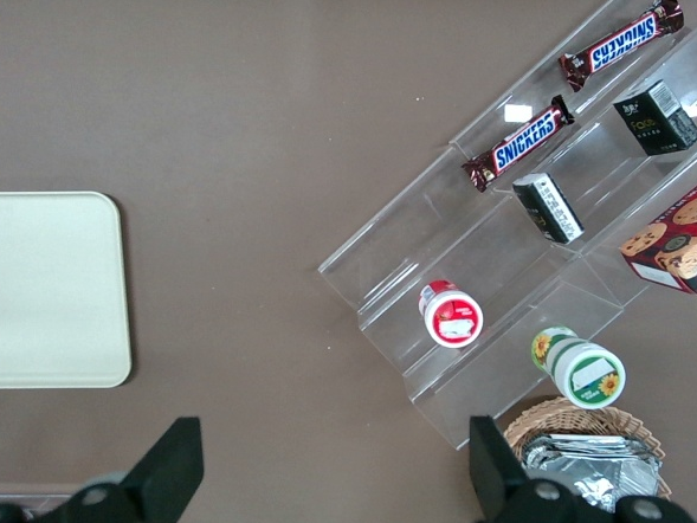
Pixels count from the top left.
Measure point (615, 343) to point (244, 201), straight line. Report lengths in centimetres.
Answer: approximately 52.4 cm
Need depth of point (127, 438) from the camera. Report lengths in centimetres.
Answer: approximately 67.4 cm
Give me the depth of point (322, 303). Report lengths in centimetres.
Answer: approximately 62.7 cm
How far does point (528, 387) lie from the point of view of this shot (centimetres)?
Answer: approximately 52.8 cm
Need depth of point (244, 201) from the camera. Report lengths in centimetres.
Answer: approximately 61.3 cm
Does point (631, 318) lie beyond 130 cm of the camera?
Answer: nope
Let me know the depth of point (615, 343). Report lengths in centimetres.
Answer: approximately 61.3 cm
